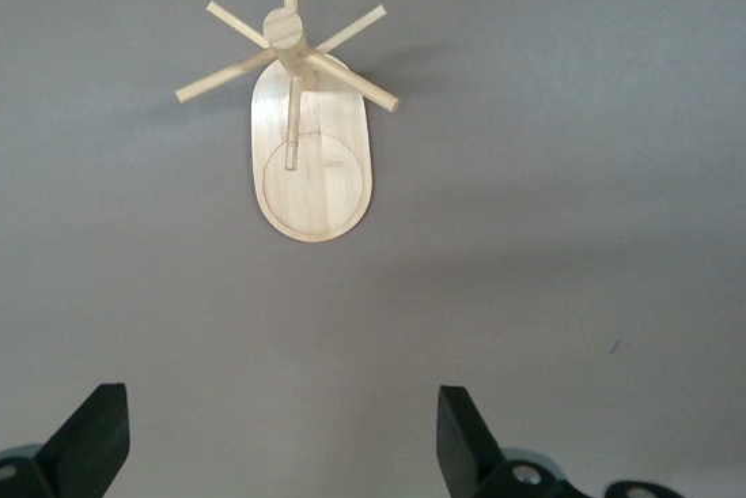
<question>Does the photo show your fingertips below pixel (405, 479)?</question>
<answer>No.</answer>
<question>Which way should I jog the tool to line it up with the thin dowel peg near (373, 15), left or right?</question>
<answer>Right, judging by the image.</answer>
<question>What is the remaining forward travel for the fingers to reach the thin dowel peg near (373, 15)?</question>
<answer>0.292 metres along the approach axis.</answer>
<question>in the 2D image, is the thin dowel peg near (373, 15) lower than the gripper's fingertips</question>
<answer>No.</answer>
